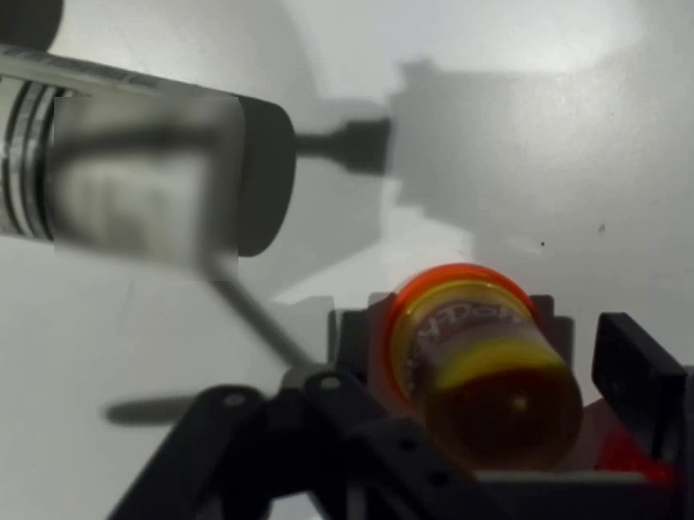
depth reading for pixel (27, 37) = 17 centimeters.
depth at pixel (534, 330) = 15 centimeters.
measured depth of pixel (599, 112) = 17 centimeters.
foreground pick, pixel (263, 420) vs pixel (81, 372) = Pixel (263, 420).
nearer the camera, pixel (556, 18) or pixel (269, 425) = Pixel (269, 425).
